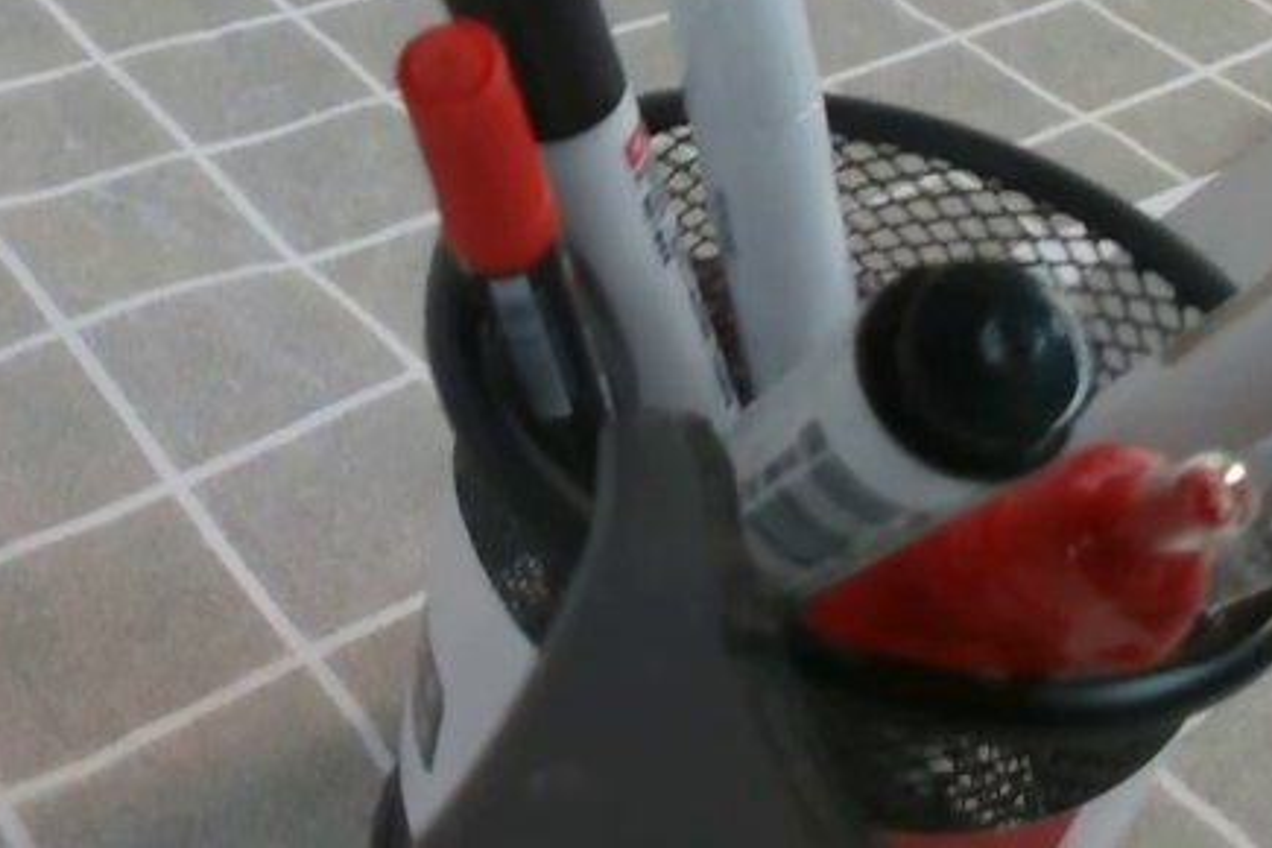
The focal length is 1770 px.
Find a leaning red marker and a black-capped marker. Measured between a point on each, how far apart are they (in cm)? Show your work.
Leaning red marker: at (998, 568), depth ≈ 13.0 cm
Black-capped marker: at (969, 366), depth ≈ 11.3 cm
Gap in the image plane ≈ 1.8 cm
Depth gap = 13.0 − 11.3 = 1.7 cm
Total distance = √(gap in the image plane² + depth gap²) = √(1.8² + 1.7²) = 2.5 cm
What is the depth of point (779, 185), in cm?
19.6
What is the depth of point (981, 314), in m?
0.11
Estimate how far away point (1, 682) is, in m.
0.25
